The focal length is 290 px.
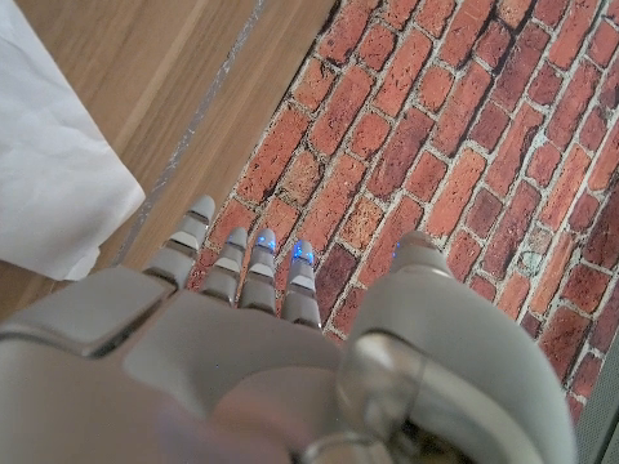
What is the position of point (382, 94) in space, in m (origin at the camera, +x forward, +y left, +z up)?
(0.585, -0.140, 0.248)

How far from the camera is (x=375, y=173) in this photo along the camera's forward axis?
57.0cm

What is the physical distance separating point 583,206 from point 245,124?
2.352ft

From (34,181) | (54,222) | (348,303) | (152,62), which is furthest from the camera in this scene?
(348,303)

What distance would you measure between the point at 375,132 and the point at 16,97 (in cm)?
54.3

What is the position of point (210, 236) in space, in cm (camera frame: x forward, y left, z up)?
(51.3, 18.3, -0.8)

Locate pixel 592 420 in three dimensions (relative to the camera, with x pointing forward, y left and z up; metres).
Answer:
(1.031, -0.949, -0.591)

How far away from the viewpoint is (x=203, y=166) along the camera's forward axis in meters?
0.342

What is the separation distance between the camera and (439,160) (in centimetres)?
59.5

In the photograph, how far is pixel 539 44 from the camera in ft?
2.147

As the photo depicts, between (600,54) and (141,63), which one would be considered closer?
(141,63)

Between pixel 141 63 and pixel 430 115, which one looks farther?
pixel 430 115

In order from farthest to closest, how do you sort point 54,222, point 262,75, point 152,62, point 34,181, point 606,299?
point 606,299 > point 262,75 > point 152,62 > point 54,222 > point 34,181

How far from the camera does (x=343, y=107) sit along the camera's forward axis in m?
0.569

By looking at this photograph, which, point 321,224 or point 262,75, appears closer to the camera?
point 262,75

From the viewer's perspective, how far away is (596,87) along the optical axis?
0.672 meters

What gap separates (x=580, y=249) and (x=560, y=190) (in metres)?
0.129

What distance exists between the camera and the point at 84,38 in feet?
0.425

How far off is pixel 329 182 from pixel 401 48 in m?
0.293

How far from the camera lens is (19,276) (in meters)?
0.155

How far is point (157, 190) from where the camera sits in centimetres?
26.4

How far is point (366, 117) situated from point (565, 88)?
1.437 ft

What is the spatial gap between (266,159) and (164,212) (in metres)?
0.273
